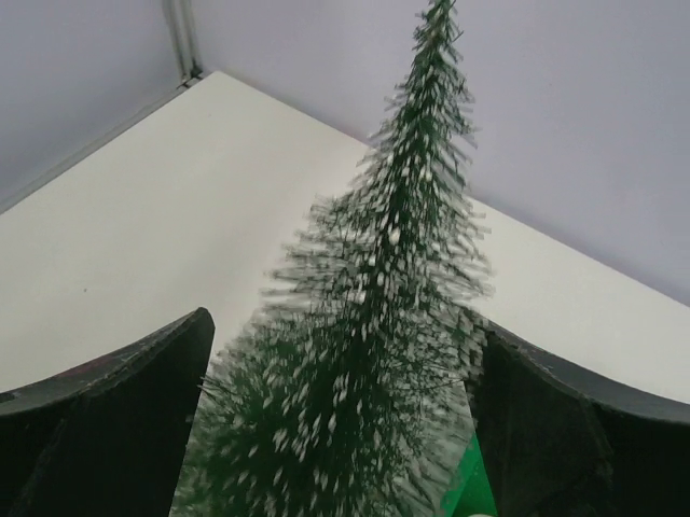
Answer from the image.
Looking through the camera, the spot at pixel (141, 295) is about 0.47 m away.
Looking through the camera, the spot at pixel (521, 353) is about 0.09 m away.
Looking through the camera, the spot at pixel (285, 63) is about 0.64 m away.
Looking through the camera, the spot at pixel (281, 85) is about 0.67 m away.
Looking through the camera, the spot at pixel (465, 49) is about 0.48 m away.
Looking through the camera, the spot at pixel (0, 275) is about 0.46 m away.
